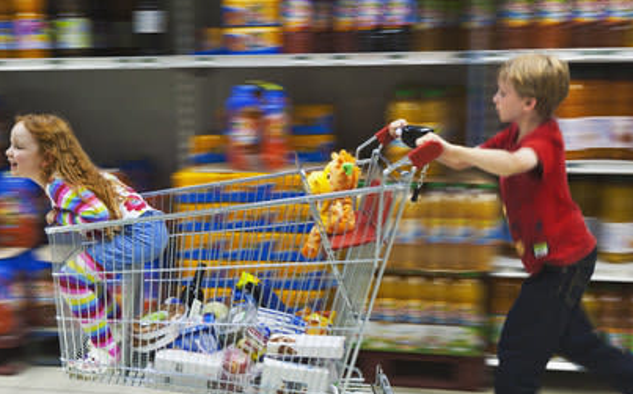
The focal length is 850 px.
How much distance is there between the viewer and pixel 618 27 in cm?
362

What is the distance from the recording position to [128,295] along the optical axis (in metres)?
2.72

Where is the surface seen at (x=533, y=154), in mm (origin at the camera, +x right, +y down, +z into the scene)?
(691, -133, 2800)

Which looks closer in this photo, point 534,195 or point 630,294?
point 534,195

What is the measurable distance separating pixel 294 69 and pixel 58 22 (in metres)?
1.26

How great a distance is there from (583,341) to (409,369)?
0.90m

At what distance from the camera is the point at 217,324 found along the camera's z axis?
2.62 metres

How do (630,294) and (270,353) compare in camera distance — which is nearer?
(270,353)

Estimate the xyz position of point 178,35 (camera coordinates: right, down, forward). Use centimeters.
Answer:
(-73, -85, 447)

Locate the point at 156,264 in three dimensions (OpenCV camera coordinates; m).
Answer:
(-0.60, 0.25, 3.12)

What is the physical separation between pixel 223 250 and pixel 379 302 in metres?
1.03

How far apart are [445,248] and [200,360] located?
1436 millimetres

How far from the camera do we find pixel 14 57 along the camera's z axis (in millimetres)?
3874

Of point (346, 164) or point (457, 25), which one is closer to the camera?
point (346, 164)

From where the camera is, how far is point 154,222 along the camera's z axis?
2747 millimetres

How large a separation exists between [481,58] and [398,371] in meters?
1.41

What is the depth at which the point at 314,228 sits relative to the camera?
268cm

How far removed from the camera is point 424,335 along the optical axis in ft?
12.2

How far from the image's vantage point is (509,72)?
2929 mm

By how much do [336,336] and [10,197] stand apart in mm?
2030

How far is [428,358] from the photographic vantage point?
3.75 metres
